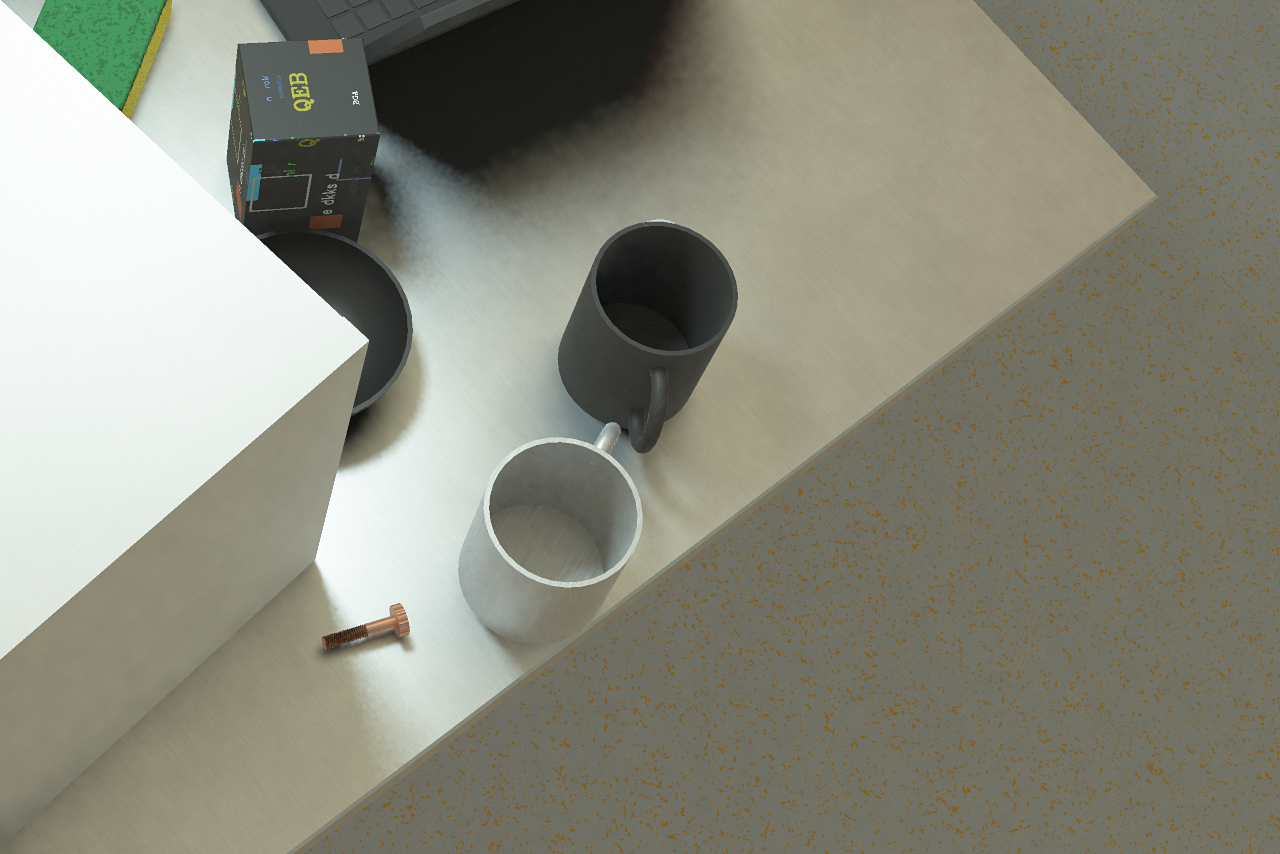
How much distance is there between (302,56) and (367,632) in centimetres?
33.3

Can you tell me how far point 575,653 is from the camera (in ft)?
7.475

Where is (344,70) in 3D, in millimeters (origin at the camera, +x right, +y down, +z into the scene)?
(-171, -206, 1279)

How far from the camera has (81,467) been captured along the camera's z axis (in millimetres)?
980

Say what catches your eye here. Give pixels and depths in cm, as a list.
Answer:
- mug [552,536]: 132.7 cm

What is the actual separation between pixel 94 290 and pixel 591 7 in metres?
0.571

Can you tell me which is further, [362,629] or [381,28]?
[381,28]

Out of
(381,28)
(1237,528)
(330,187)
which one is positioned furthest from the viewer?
(1237,528)

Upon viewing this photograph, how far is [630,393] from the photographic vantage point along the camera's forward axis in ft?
4.354

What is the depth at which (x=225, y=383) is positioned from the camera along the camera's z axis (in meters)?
1.011

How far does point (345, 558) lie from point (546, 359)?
18.4 centimetres

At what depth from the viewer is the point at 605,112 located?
1.463m

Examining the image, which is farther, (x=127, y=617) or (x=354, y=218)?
(x=354, y=218)

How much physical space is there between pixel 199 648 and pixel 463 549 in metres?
0.166

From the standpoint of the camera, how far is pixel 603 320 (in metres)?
1.280

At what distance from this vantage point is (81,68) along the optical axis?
1.345 metres

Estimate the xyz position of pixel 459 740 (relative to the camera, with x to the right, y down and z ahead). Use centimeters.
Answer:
(-18.0, 31.3, 221.4)

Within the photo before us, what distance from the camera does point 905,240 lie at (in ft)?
4.835
